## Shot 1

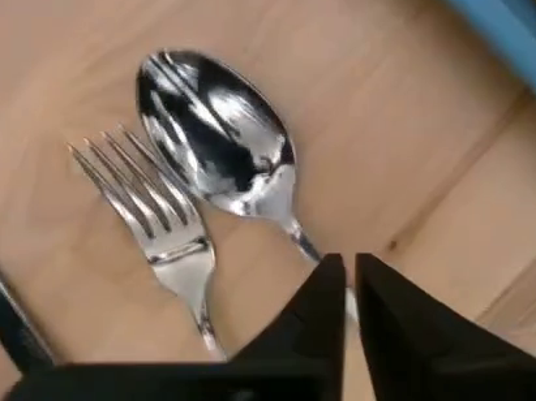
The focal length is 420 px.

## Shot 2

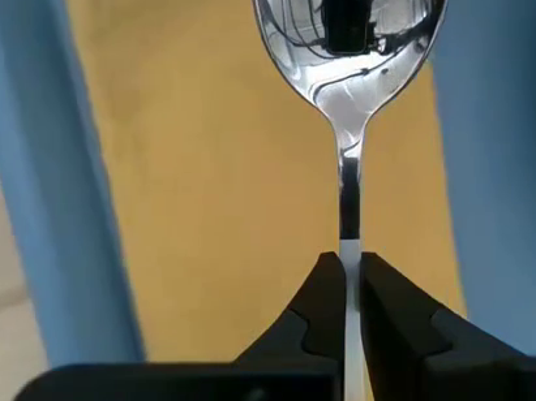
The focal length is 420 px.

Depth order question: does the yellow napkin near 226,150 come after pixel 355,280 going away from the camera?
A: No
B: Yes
B
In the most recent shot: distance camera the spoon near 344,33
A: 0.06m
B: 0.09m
B
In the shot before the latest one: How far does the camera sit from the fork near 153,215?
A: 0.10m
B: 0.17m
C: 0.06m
B
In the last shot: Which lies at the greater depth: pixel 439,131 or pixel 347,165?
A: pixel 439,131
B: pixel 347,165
A
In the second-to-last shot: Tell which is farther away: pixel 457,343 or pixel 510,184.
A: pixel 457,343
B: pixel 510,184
B
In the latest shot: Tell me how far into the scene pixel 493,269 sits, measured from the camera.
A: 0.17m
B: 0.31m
A
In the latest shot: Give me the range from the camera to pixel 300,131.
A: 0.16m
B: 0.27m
A
